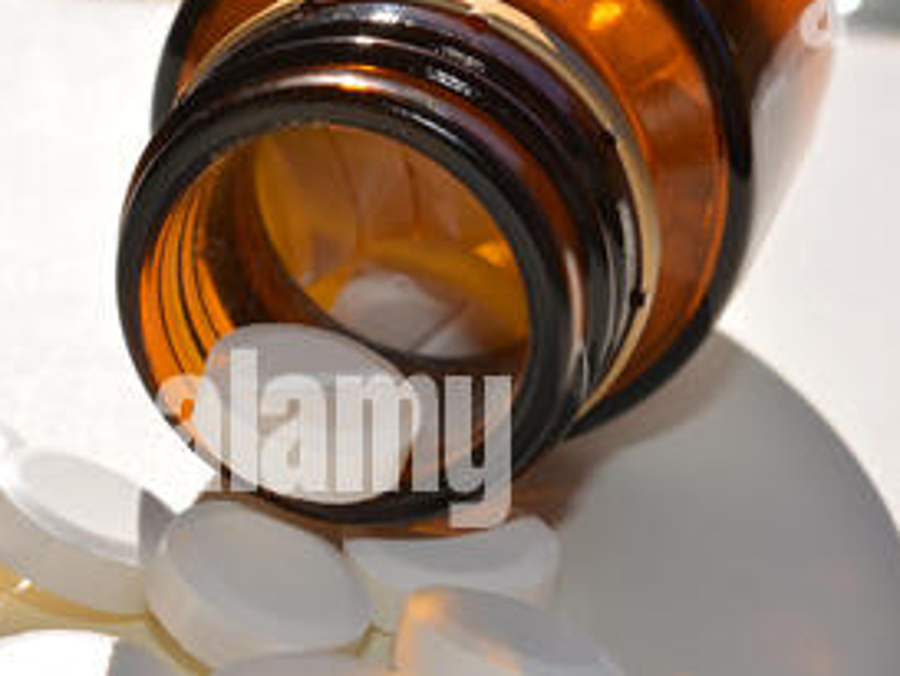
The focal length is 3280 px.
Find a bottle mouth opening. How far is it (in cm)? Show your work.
Pixel: (354, 268)
Endpoints: (150, 153), (565, 390)
Span in pixels = sqrt((565 - 150)**2 + (390 - 153)**2) = 478 px
Physical span ~ 2.7 cm
Depth = focal length * physical span / span in pixels = 3280 * 2.7 / 478 = 18.5 cm
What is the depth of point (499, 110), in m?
0.16
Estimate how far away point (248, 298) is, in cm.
18.4
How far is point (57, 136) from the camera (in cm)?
23.8
